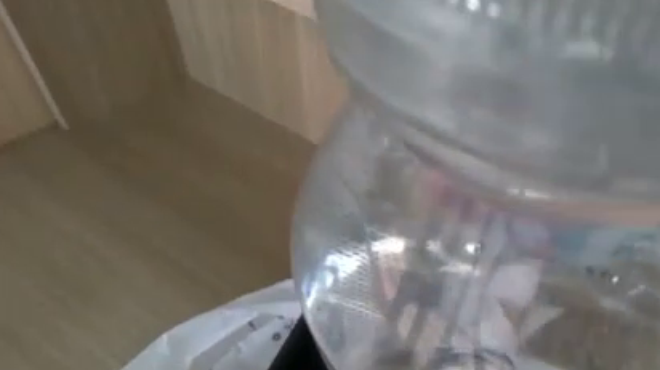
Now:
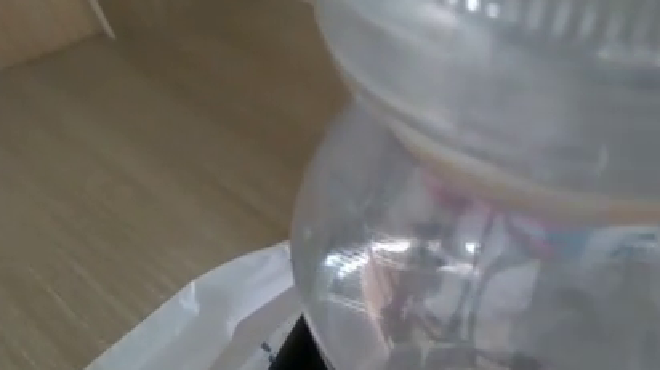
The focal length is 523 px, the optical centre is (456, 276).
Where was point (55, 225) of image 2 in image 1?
[37, 290]
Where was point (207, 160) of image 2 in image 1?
[154, 235]
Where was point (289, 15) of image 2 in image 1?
[213, 107]
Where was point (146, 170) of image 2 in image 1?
[106, 244]
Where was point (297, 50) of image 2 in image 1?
[221, 139]
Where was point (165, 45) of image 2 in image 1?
[110, 134]
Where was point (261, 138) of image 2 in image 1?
[196, 216]
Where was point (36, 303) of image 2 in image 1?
[30, 350]
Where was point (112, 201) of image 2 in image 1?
[81, 269]
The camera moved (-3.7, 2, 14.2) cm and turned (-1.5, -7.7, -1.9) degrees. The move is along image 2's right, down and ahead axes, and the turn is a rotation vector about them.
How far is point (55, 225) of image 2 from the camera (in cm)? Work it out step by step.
Match in image 1: (37, 290)
Lens distortion: too large to triangulate
Depth ≈ 30.6 cm
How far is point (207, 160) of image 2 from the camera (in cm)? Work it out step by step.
Match in image 1: (154, 235)
Lens distortion: small
With the camera's turn undone = (154, 235) rotated by (1.5, 7.7, 1.9) degrees = (242, 216)
Disparity in y = 216 - 160 = 56 px
Pixels from centre = 216 - 276 = -60 px
Depth = (focal length * move down - pixels from centre * move ahead) / disparity = (523 * 2 - (-60) * 14.2) / 56 = (1046 - (-852)) / 56 = 1898 / 56 = 33.9 cm
